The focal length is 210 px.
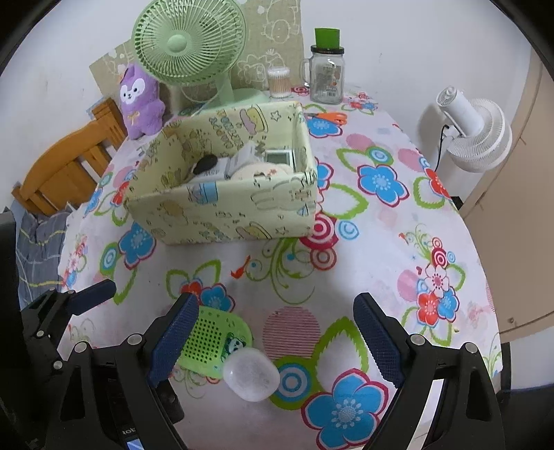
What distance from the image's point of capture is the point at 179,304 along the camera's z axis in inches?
3.76

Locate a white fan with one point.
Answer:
[474,133]

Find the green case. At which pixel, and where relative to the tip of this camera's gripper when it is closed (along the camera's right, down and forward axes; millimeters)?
[211, 341], offset (-66, 69, 62)

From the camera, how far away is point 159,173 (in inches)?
9.40

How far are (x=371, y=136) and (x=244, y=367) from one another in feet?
1.336

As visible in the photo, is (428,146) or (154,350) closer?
(154,350)

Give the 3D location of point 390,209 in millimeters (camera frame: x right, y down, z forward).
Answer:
(154, -36, 254)

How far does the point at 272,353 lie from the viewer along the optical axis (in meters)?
0.188

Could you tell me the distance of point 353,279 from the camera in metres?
0.217

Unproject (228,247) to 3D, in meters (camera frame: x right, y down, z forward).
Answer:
(-0.057, 0.013, 0.253)

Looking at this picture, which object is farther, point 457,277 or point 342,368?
point 457,277

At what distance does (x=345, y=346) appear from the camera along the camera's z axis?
0.183m

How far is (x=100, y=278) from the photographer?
25.1 centimetres

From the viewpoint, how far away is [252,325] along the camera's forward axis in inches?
8.08

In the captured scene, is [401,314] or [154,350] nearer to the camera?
[154,350]

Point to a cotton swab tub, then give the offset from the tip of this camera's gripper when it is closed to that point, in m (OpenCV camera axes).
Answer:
(278,82), offset (0.007, -0.406, 0.284)

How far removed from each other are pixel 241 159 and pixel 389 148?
0.850ft

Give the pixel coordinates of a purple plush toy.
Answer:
(140,100)

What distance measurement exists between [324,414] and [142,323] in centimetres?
23.1

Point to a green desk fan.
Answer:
(189,43)

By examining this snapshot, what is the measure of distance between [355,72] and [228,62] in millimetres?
397

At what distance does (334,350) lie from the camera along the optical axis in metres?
0.182

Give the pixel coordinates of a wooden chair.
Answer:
[69,163]
